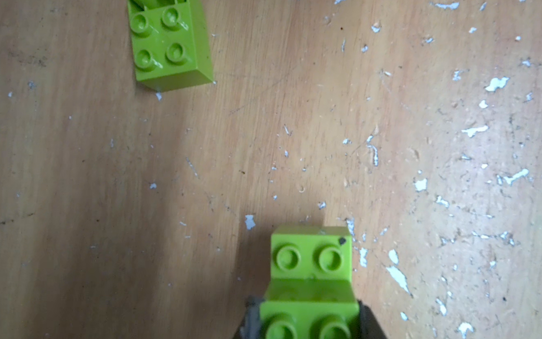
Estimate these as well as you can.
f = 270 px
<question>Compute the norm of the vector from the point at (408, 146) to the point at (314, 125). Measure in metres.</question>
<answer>0.049</answer>
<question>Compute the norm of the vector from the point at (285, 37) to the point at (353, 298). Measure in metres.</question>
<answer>0.121</answer>
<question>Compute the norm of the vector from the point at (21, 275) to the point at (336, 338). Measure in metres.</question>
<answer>0.181</answer>
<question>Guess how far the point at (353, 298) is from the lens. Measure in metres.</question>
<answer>0.082</answer>
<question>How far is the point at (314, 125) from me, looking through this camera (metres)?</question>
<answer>0.141</answer>
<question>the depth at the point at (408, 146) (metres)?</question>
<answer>0.133</answer>
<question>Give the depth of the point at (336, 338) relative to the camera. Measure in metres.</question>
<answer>0.077</answer>
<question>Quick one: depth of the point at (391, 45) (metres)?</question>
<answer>0.134</answer>
